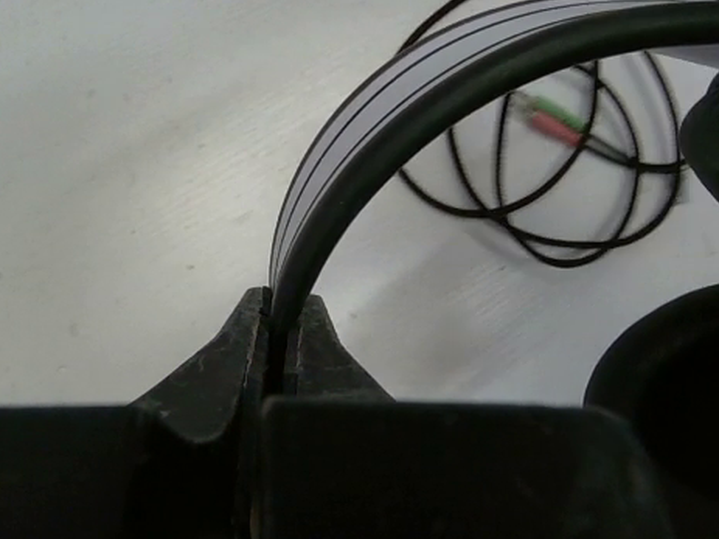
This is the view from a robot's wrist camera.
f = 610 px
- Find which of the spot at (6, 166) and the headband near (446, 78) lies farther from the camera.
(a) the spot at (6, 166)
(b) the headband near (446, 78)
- a
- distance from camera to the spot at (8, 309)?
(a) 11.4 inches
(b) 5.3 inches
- a
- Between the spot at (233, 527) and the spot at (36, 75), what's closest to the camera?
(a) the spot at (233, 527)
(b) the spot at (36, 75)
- a
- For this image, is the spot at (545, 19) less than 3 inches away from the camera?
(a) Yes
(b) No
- b
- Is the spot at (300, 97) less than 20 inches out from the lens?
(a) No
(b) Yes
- b
